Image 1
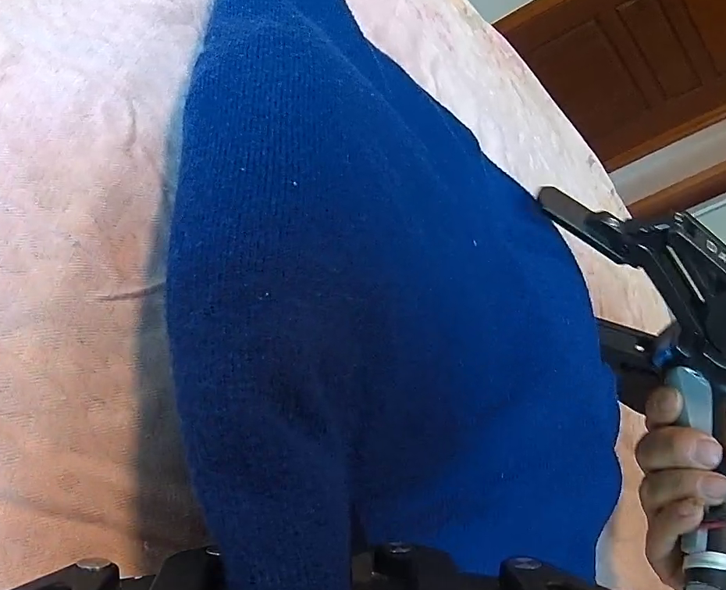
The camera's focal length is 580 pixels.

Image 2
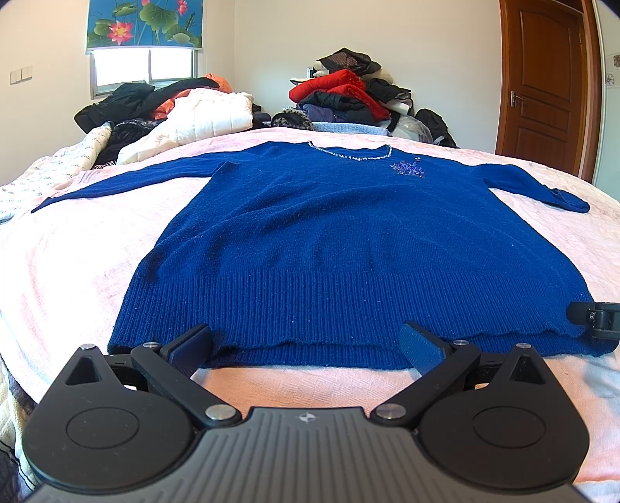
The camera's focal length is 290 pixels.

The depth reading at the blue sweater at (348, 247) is 220 millimetres.
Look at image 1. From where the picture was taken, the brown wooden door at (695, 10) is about 1834 millimetres away.
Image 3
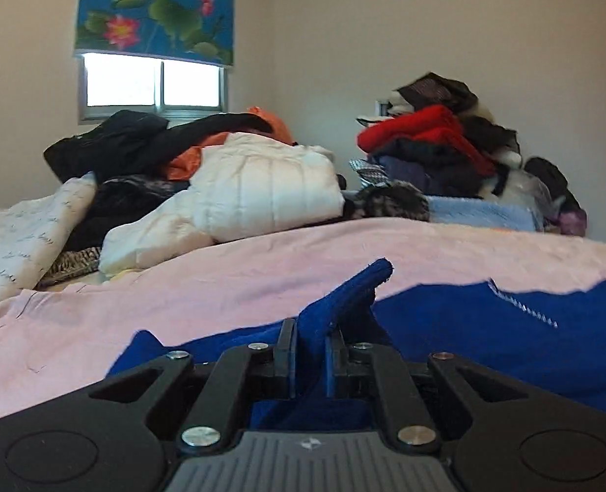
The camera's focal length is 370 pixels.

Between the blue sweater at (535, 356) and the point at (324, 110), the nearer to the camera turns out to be the blue sweater at (535, 356).
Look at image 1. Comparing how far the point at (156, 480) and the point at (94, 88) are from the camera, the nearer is the point at (156, 480).
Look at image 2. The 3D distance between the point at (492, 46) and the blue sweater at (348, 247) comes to 2595 millimetres.
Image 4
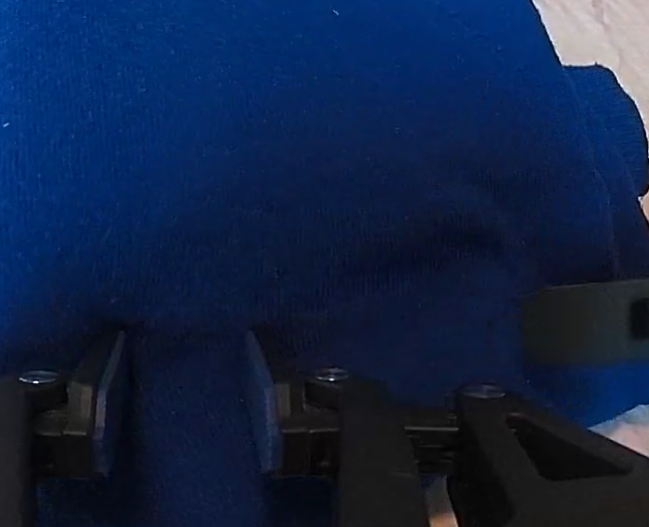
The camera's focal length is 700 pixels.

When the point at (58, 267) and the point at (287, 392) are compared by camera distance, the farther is the point at (58, 267).
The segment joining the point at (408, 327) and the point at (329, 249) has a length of 24 millimetres.
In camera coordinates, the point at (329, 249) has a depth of 145 millimetres.
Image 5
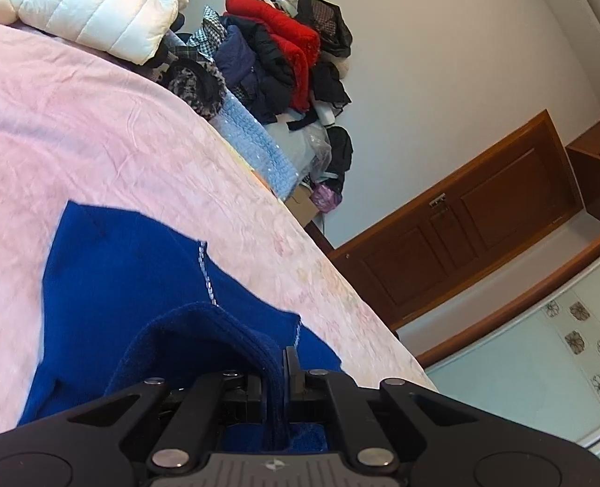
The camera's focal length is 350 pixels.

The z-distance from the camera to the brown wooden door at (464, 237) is 2394 millimetres.
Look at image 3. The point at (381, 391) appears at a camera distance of 76 millimetres.
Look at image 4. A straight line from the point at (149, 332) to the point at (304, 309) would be 31 millimetres long.
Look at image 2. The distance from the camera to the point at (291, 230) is 244 millimetres.
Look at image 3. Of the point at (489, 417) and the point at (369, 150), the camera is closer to the point at (489, 417).
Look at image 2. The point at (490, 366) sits 82 millimetres from the camera.
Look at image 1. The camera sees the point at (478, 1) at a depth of 2025 millimetres.
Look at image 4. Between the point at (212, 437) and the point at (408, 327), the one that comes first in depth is the point at (212, 437).
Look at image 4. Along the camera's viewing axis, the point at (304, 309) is 140 millimetres out.
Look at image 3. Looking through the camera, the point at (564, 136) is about 1723 millimetres away.
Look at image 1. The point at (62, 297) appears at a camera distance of 116 millimetres.
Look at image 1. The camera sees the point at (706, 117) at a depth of 2162 millimetres.
